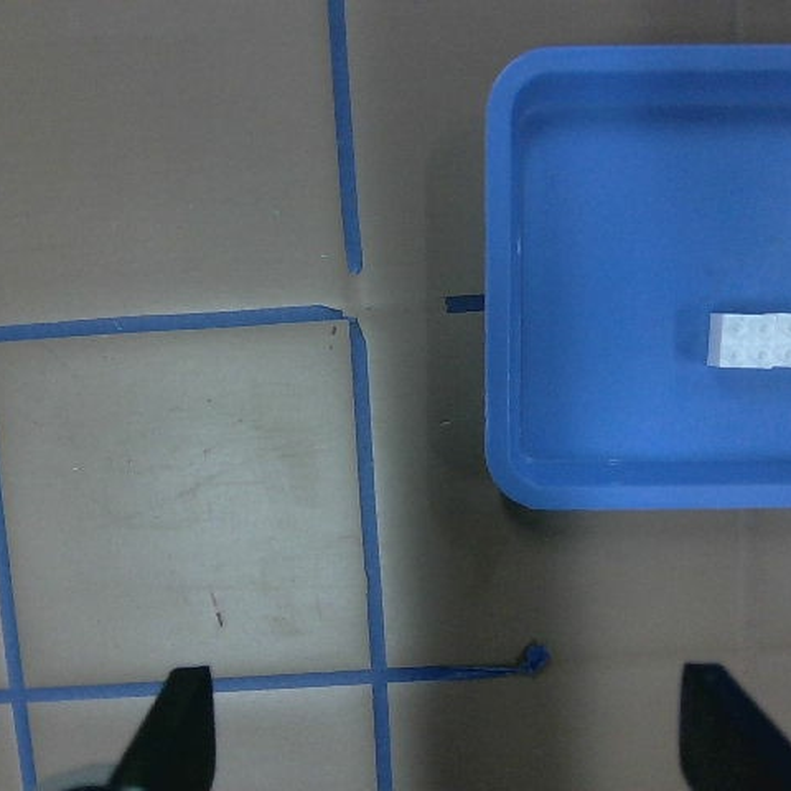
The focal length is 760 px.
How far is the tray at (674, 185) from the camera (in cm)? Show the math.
Actual size: about 26.3 cm
Edges: (700, 46), (700, 506)
Apparent size = 506 - 46 = 460 px
Depth = focal length * actual size / apparent size = 760 * 26.3 / 460 = 43.5 cm
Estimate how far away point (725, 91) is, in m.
0.449
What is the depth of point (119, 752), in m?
0.511
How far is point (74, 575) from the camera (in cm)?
49.7
